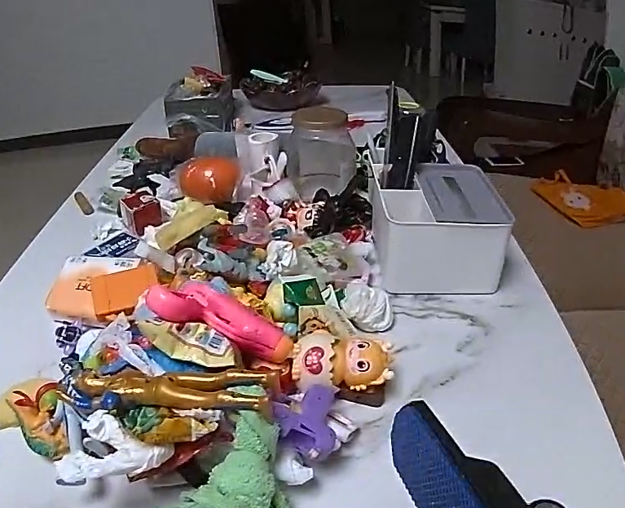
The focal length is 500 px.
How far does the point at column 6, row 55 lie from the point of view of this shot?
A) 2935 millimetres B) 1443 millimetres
A
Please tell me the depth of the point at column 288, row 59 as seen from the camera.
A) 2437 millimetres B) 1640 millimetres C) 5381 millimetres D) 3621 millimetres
D
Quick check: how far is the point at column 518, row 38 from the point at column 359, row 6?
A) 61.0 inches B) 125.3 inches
B
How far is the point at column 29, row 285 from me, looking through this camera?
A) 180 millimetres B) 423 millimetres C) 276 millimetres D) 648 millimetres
D
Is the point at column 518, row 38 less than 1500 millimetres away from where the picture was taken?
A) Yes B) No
B
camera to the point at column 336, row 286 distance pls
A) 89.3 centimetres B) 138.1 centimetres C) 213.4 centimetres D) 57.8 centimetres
D
